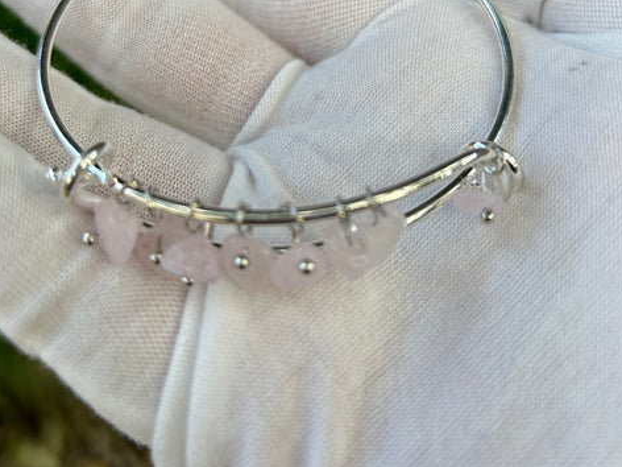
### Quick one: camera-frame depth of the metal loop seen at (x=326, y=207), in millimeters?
approx. 174 millimeters

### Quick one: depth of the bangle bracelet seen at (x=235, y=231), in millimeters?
approx. 181 millimeters

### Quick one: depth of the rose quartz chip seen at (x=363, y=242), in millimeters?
approx. 172 millimeters

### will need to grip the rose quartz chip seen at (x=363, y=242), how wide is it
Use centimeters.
approx. 0.7 centimeters

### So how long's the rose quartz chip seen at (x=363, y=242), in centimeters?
approx. 1.1 centimeters

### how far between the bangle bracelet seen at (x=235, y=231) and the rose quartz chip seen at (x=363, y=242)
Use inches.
approx. 0.8 inches

